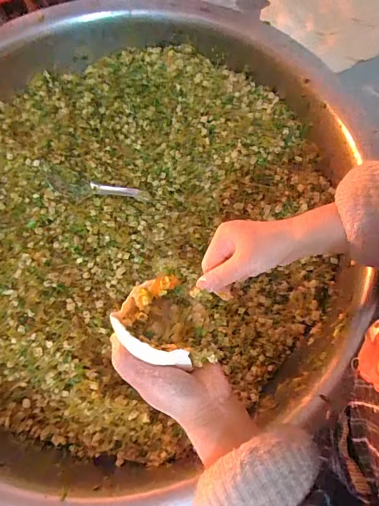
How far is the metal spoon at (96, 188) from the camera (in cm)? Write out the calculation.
Edge pixels: (46, 177), (148, 200)
True size parallel to the image plane ≈ 17.2 cm
Size in the image = √((148 - 46)² + (200 - 177)²) = 105 px
Focal length ≈ 350 px
Depth = focal length × true size / size in the image = 350 × 17.2 / 105 = 57.3 cm
